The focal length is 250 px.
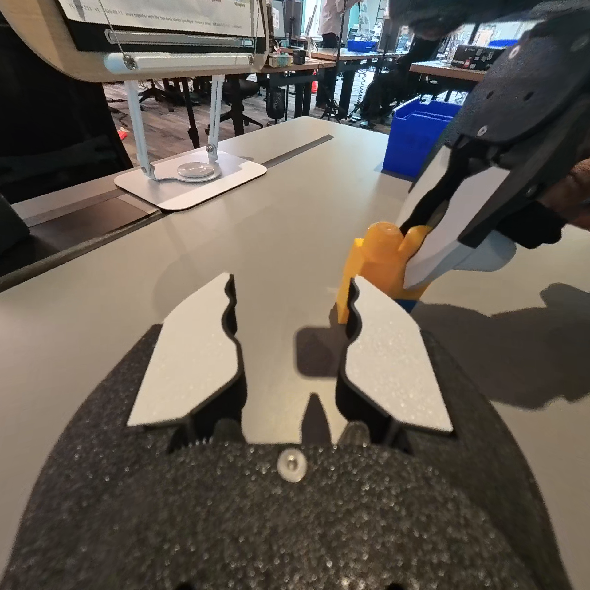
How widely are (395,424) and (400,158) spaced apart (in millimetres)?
571

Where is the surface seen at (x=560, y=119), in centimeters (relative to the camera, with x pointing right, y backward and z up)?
(12.0, -11.1, 7.9)

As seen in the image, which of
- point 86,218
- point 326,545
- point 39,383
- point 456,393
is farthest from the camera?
point 86,218

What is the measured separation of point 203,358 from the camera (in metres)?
0.077

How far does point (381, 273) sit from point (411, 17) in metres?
0.133

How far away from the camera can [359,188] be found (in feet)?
1.510

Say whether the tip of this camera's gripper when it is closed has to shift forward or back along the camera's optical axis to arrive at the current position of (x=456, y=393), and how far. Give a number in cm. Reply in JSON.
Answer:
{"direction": "back", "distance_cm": 7.5}

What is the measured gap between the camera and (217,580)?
0.037 metres

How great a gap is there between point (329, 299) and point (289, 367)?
0.089 meters

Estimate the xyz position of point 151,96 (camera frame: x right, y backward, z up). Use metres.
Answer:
(-2.083, -3.604, 2.888)

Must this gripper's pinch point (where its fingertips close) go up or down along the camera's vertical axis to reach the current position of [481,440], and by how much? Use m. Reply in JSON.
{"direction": "down", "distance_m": 0.044}

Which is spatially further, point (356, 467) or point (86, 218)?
point (86, 218)

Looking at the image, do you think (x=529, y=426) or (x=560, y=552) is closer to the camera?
(x=560, y=552)

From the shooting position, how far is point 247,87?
2600 millimetres

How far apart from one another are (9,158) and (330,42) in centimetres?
377.2

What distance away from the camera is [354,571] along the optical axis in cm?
3.8

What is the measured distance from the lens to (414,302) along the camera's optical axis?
21.6 centimetres

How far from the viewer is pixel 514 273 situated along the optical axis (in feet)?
1.034

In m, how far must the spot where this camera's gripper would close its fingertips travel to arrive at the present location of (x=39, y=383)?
0.207

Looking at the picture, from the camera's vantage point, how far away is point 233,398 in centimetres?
7.1

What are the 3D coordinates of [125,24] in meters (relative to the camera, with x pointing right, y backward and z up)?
(-0.174, -0.253, 0.277)

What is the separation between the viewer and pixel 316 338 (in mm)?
228

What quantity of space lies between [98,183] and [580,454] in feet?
2.087

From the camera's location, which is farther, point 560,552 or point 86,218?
point 86,218

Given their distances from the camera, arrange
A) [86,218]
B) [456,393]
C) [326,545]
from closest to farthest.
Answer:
[326,545] → [456,393] → [86,218]

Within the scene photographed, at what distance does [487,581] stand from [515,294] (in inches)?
13.45

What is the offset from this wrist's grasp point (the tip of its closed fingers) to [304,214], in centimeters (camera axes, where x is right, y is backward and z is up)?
(1.6, -23.7, 11.5)
